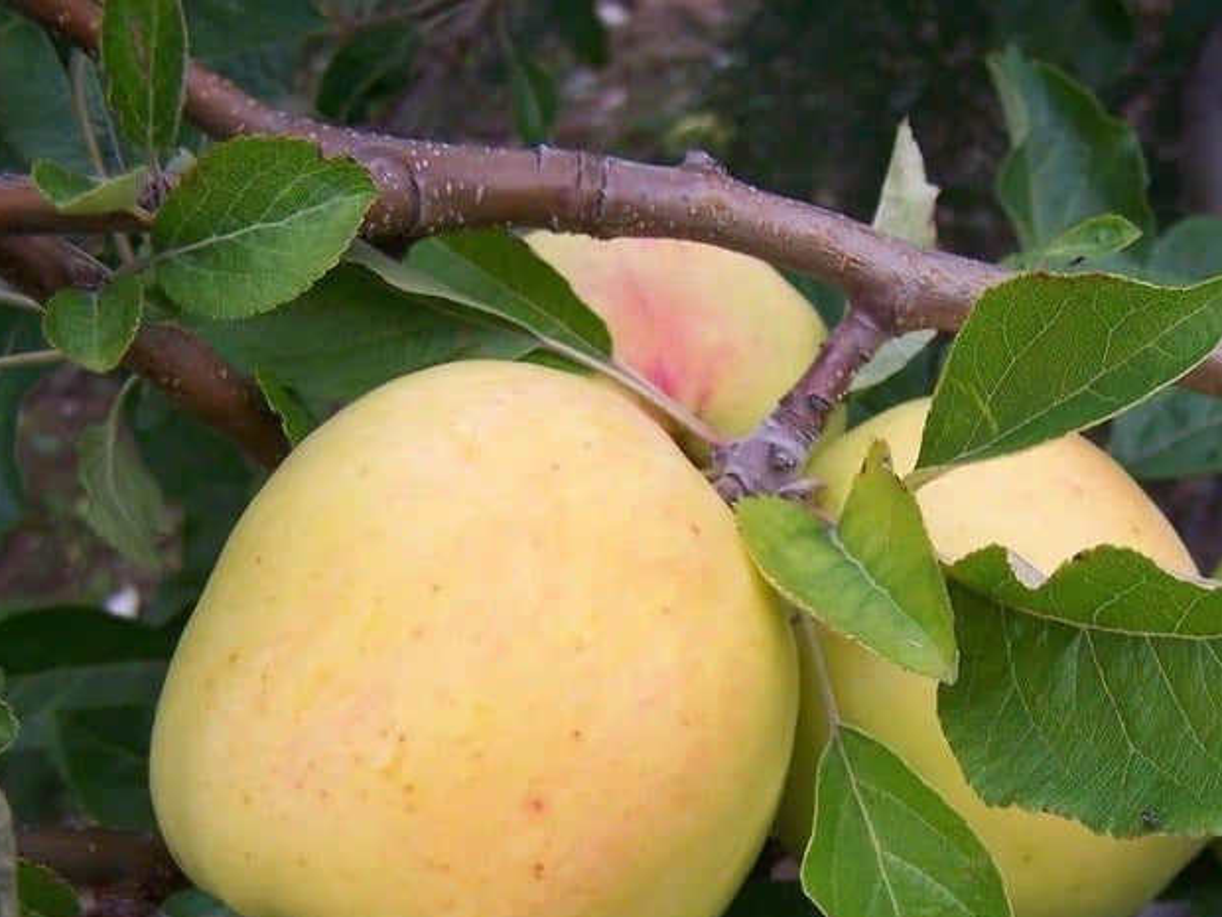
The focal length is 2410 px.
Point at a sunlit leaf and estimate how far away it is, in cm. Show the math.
Pixel: (257, 225)
Endpoints: (154, 277), (361, 168)
Apparent span = √((361 - 154)² + (277 - 168)²) = 234 px
Physical span ≈ 2.7 cm
Distance = focal length · physical span / apparent span = 2410 · 2.7 / 234 = 27.8 cm
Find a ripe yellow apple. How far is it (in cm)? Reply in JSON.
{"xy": [481, 705], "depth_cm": 27.8}
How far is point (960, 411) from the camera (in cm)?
29.0
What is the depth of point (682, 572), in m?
0.288
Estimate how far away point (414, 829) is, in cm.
27.9
